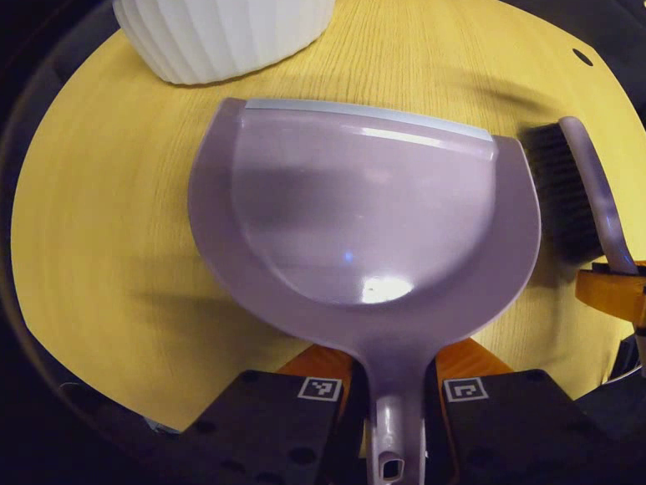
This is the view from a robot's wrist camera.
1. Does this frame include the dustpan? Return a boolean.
True
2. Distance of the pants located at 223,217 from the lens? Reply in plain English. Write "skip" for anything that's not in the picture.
skip
